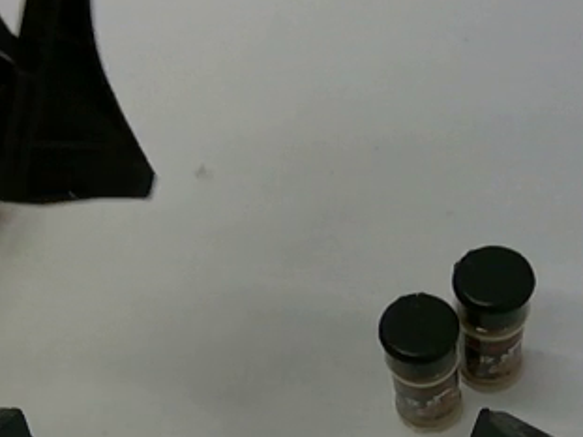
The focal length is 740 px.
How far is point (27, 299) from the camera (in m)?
0.590
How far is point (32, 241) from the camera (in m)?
0.619
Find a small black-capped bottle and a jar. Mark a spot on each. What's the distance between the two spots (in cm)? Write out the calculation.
Small black-capped bottle: pixel (420, 325), depth: about 37.4 cm
Jar: pixel (495, 276), depth: about 37.5 cm
Offset in the image plane: about 4.6 cm
Depth offset = 37.5 - 37.4 = 0.1 cm
Straight-line distance = sqrt(offset in the image plane^2 + depth offset^2) = sqrt(4.6^2 + 0.1^2) = 4.6 cm
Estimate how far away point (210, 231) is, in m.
0.575
